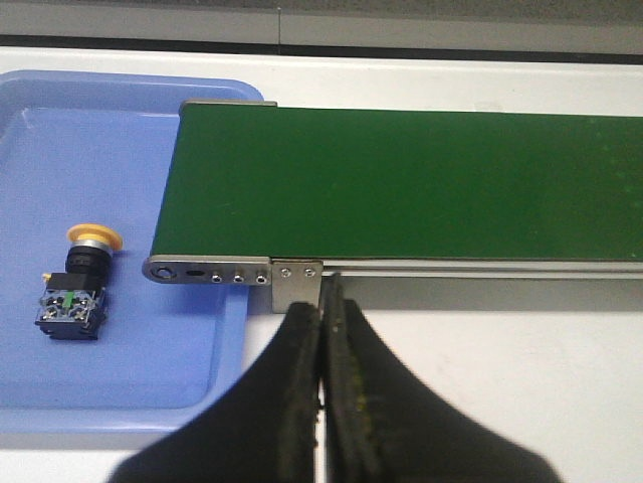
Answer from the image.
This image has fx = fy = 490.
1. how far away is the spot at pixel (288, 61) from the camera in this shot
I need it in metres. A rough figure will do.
The depth is 0.56 m.
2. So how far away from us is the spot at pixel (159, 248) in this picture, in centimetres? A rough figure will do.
It's roughly 32 cm from the lens.
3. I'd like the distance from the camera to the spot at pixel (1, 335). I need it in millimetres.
Estimated at 344 mm.
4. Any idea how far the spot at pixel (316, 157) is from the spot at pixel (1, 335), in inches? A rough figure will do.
10 in or so.
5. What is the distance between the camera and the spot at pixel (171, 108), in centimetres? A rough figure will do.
Approximately 48 cm.
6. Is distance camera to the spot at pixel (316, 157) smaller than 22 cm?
No.
